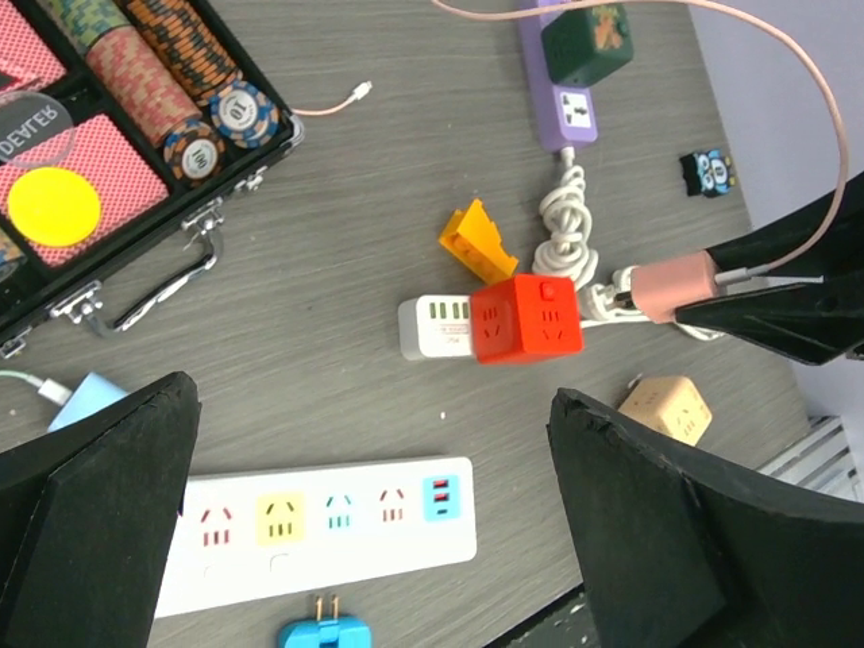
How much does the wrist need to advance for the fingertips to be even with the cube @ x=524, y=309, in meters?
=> 0.199 meters
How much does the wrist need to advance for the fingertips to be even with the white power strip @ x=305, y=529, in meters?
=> 0.065 meters
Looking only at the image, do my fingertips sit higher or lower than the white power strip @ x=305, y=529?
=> higher
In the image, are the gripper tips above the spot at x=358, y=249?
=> no
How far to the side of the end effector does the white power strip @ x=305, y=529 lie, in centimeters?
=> left: 5.2 centimeters
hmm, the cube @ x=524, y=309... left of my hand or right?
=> right
